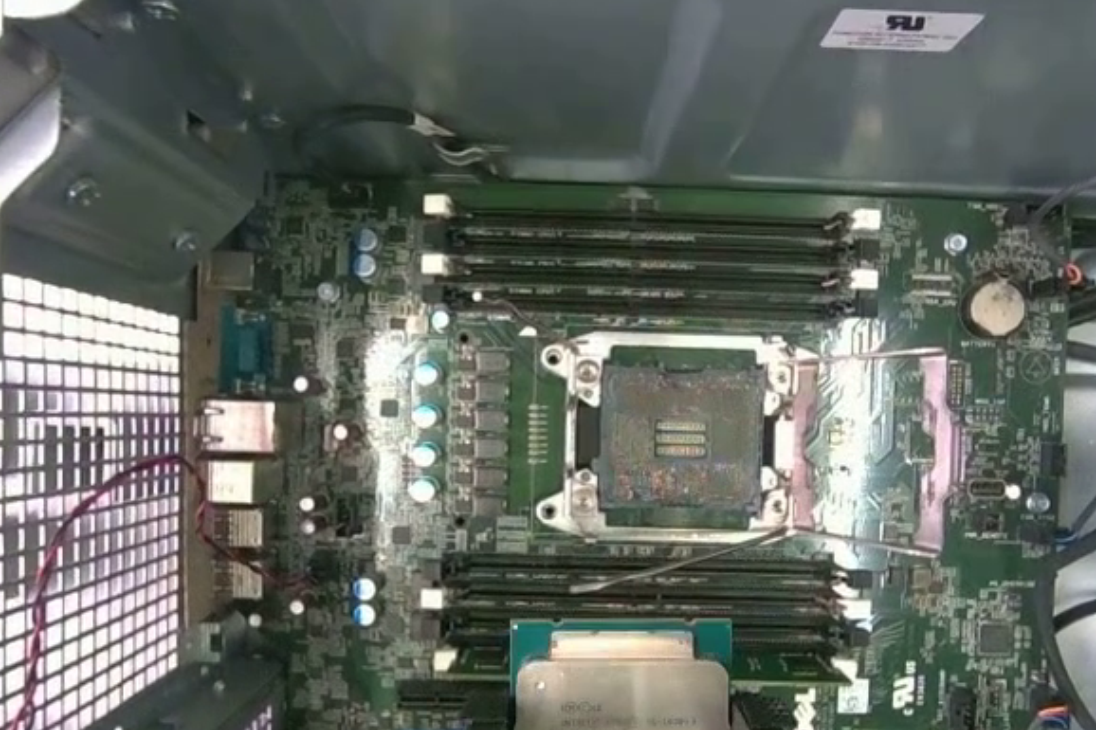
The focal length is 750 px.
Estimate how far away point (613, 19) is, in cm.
16.4
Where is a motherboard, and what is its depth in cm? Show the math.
Location: (505, 404)
Opposite edges: (209, 488), (1056, 497)
Size in pixels = sqrt((1056 - 209)^2 + (497 - 488)^2) = 847 px
Actual size ≈ 30.3 cm
Depth = focal length * actual size / size in pixels = 750 * 30.3 / 847 = 26.8 cm
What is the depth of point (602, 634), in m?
0.151
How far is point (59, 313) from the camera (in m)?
0.178
